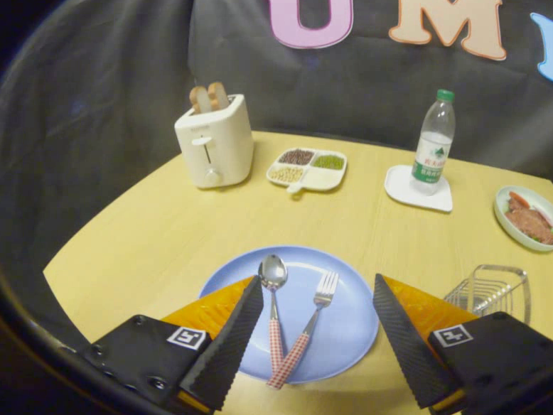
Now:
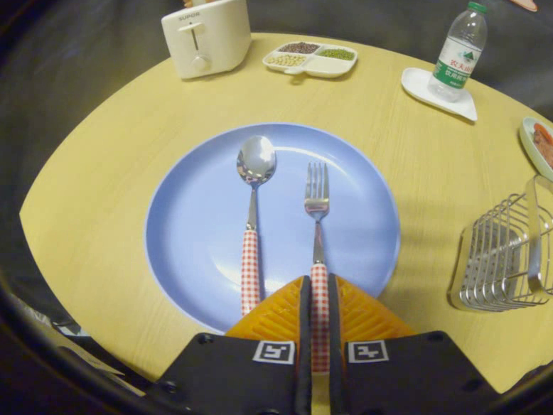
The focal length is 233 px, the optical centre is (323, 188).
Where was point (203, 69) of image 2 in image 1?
[216, 182]
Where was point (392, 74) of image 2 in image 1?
[377, 177]
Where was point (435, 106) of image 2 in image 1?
[413, 205]
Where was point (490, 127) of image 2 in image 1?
[466, 209]
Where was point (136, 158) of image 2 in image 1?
[169, 260]
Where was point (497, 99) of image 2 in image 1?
[474, 174]
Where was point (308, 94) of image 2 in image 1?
[307, 210]
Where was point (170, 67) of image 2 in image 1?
[184, 168]
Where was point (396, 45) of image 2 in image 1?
[380, 139]
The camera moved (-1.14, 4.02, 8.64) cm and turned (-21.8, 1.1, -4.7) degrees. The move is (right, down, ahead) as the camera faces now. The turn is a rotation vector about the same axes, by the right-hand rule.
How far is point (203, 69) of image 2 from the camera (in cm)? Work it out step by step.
Same point in image 1: (216, 182)
Lens distortion: too large to triangulate
Depth ≈ 32.2 cm
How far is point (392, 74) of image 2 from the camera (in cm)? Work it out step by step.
Same point in image 1: (377, 177)
Lens distortion: too large to triangulate
Depth ≈ 37.9 cm
